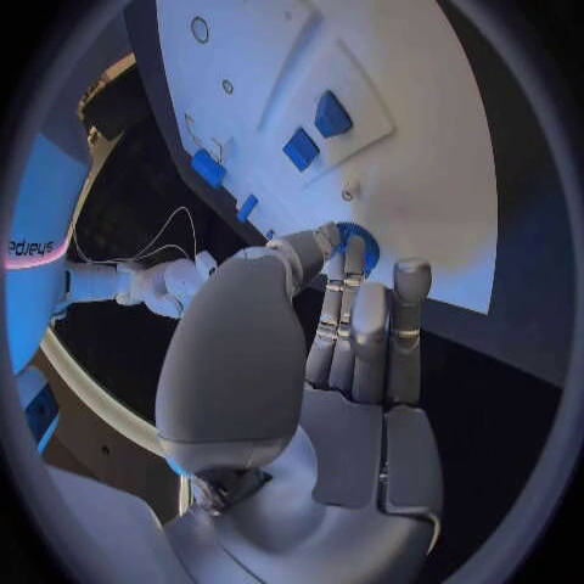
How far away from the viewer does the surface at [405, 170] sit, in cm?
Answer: roughly 8.5 centimetres
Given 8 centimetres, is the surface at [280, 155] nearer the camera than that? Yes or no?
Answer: no
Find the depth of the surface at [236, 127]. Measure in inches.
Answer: roughly 5.6 inches
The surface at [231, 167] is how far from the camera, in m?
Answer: roughly 0.226 metres
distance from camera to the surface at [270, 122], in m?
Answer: roughly 0.117 metres
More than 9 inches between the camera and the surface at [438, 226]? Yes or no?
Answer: no
